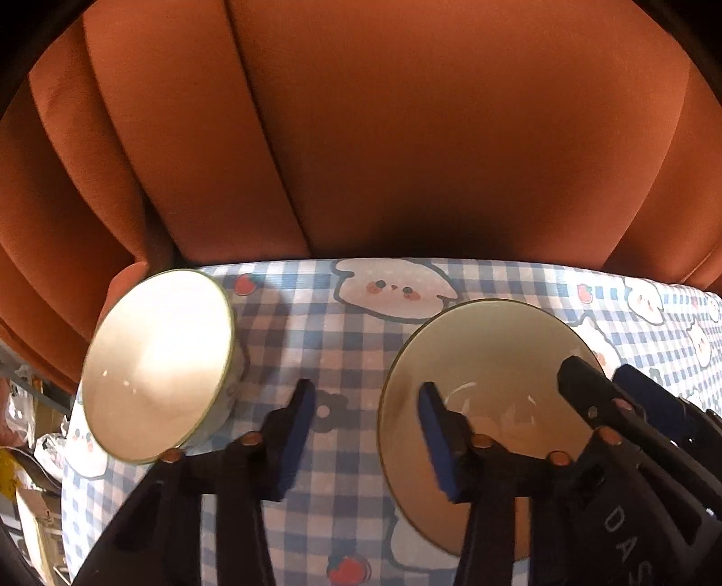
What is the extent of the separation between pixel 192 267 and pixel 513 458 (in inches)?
11.99

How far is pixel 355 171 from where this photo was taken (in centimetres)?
17.5

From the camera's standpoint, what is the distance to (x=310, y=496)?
0.465ft

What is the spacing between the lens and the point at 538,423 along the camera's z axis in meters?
0.133

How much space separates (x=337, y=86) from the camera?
0.118 meters

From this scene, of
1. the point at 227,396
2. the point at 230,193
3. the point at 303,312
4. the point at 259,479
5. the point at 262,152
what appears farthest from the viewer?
the point at 303,312

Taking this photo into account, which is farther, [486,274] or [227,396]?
[486,274]

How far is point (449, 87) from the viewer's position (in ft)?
0.380

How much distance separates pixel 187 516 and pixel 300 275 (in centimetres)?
20.8

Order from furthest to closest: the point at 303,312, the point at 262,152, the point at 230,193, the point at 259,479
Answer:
the point at 303,312
the point at 230,193
the point at 262,152
the point at 259,479

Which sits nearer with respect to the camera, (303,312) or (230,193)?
(230,193)

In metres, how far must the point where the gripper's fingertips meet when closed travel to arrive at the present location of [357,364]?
0.062

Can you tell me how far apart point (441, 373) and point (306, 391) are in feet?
0.224

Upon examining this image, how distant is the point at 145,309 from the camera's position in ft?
0.496

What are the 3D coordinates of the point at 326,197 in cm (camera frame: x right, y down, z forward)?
(-2.8, -8.8, 19.4)

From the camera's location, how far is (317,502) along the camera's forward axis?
14.0 centimetres

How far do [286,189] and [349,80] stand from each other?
95 millimetres

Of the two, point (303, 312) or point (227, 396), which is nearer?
point (227, 396)

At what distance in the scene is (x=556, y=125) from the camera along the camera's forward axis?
0.122 meters

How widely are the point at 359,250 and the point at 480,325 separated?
14.3 centimetres

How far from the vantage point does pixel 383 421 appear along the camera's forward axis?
102 mm

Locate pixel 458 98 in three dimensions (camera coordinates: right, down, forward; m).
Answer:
(0.057, -0.131, 0.122)

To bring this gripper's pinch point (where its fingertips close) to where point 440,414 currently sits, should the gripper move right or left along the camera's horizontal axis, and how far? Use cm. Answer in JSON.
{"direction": "right", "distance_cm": 2.7}

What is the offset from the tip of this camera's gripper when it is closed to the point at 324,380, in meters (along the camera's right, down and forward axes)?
(-0.027, 0.010, 0.055)

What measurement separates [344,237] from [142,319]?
178mm

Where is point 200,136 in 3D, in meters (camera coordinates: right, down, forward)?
(-0.101, -0.111, 0.123)

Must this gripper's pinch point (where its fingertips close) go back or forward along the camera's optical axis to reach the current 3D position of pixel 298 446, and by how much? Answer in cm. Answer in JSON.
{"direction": "back", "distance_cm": 4.2}
